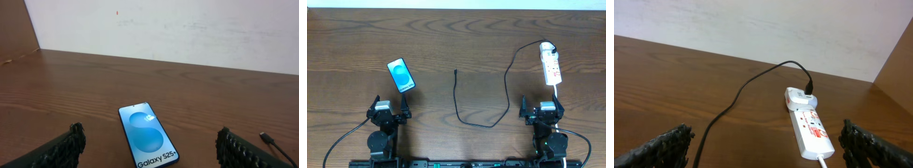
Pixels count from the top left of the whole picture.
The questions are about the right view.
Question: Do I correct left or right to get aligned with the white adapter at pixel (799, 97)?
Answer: right

